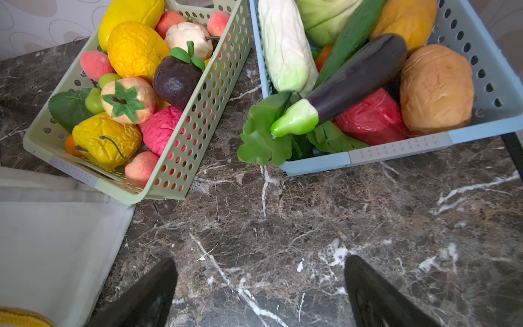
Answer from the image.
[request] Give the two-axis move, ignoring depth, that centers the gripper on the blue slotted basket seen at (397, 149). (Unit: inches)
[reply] 4.6 inches to the right, 1.1 inches up
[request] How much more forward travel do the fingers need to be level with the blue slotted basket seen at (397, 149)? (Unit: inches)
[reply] 3.1 inches
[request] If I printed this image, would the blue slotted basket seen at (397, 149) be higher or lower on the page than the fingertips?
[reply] higher
